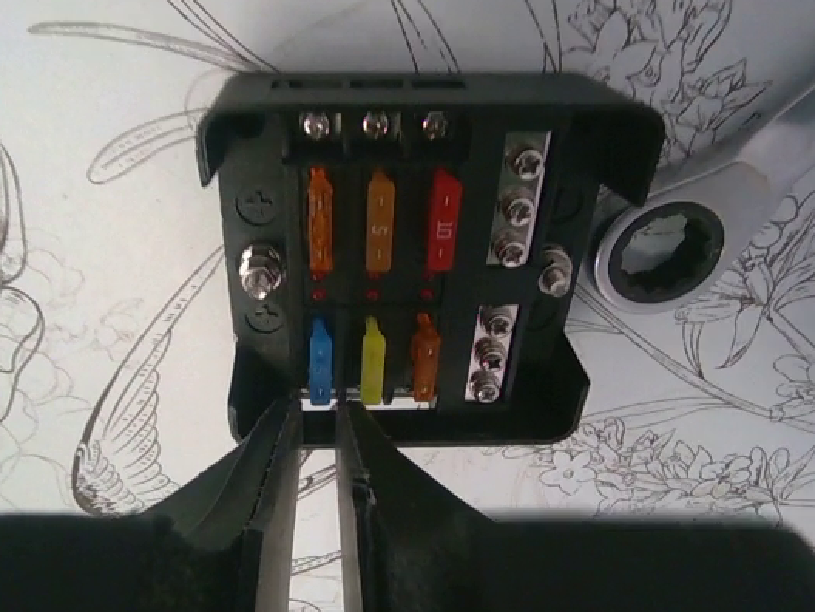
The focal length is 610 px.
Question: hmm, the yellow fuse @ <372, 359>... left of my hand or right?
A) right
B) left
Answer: A)

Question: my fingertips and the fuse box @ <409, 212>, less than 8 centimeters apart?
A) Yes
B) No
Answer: A)

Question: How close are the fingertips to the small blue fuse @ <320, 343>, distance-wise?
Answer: 1.8 centimeters

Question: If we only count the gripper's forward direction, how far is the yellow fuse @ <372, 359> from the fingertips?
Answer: 0.7 centimeters

